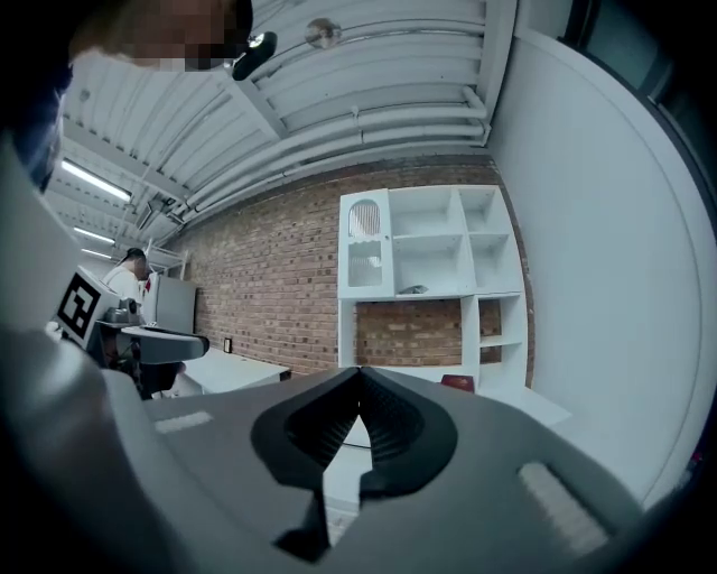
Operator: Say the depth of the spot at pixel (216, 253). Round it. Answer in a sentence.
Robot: The spot at pixel (216, 253) lies at roughly 172 cm from the camera.
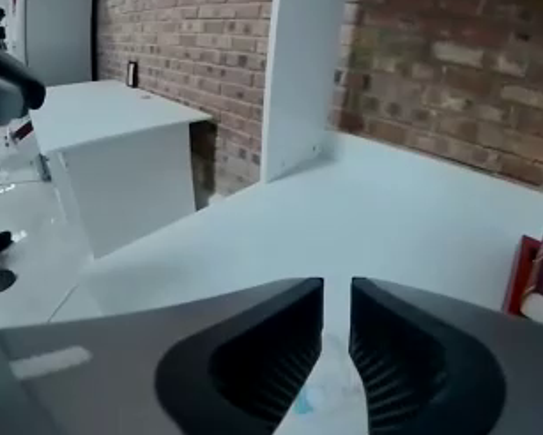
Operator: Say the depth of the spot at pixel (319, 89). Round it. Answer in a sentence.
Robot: The spot at pixel (319, 89) lies at roughly 57 cm from the camera.
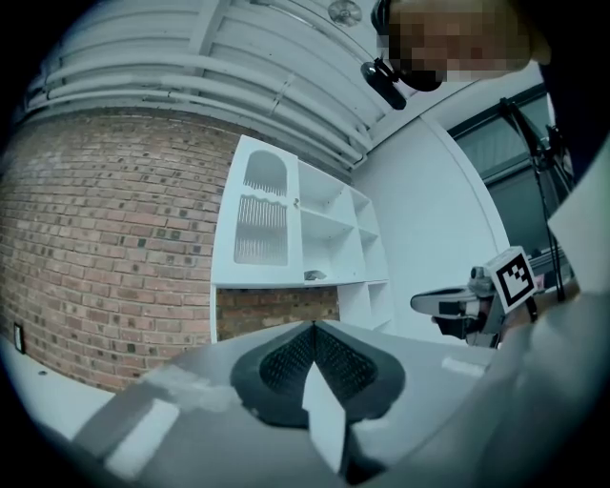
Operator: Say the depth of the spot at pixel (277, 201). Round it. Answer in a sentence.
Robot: The spot at pixel (277, 201) lies at roughly 54 cm from the camera.
